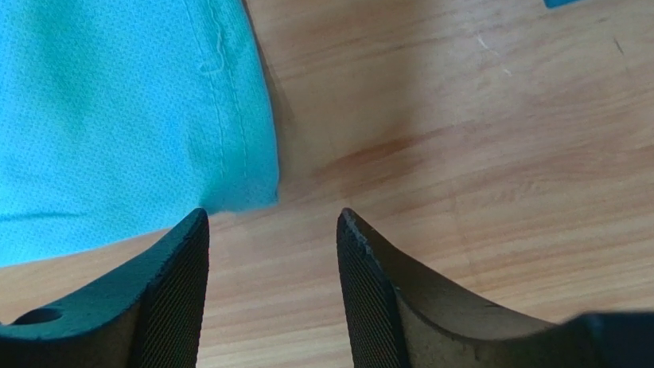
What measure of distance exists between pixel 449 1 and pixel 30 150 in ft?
0.43

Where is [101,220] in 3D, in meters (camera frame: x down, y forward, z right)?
(0.012, 0.163, -0.074)

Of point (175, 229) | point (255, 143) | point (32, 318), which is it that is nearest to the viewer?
point (32, 318)

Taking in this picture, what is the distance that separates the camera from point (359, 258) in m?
0.11

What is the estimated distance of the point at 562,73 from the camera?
0.13 m

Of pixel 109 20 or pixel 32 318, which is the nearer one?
pixel 32 318

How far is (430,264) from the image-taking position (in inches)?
6.53

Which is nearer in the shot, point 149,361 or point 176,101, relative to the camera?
point 149,361

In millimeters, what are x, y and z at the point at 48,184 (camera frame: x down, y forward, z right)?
(0, 158, -90)

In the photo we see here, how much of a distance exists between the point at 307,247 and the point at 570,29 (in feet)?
0.31

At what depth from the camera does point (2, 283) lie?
0.597ft

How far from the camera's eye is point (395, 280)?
3.68 inches

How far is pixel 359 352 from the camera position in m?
0.11

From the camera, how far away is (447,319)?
7.6 centimetres

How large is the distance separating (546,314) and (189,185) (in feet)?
0.39

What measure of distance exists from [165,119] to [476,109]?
86 millimetres

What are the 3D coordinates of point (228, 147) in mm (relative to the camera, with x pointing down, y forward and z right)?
(-11, 147, -29)

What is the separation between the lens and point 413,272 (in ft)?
0.33

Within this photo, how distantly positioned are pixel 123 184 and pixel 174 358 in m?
0.08

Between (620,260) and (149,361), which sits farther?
(620,260)

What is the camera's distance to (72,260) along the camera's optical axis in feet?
0.57

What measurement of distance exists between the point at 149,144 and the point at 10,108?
44mm

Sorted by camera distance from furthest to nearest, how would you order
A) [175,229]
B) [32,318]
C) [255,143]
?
[255,143], [175,229], [32,318]
